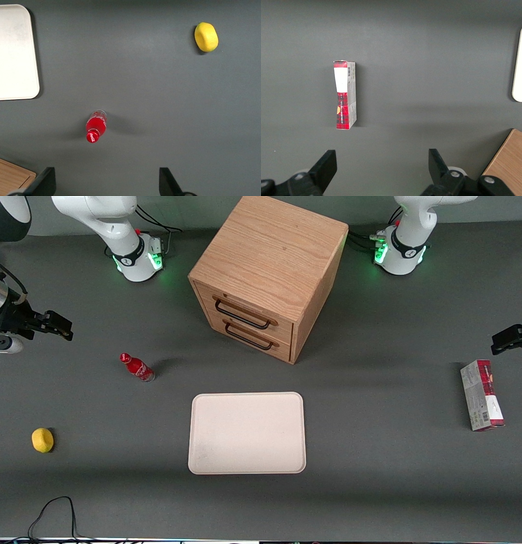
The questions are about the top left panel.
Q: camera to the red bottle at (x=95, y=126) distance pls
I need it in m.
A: About 0.419m.
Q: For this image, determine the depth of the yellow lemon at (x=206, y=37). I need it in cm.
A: About 48.7cm.
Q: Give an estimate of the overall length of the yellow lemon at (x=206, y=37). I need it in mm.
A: About 87mm.
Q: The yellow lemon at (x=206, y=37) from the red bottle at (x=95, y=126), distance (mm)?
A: About 390mm.
